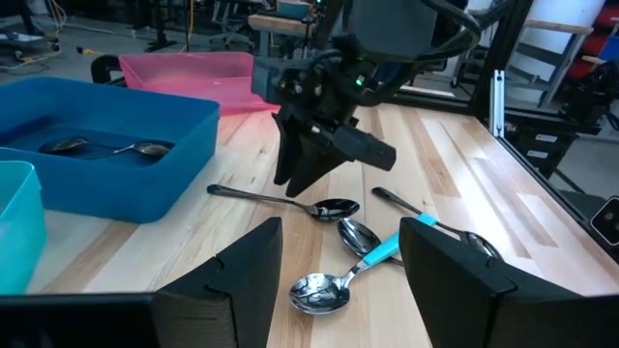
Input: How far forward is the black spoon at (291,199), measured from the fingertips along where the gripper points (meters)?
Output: 0.232 metres
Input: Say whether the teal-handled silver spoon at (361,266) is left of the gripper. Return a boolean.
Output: false
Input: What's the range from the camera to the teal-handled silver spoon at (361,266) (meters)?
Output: 0.272 metres
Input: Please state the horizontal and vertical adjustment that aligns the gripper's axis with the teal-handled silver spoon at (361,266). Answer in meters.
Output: right by 0.032 metres and down by 0.110 metres
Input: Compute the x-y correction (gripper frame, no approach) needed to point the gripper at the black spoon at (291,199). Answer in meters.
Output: left by 0.035 metres and down by 0.091 metres
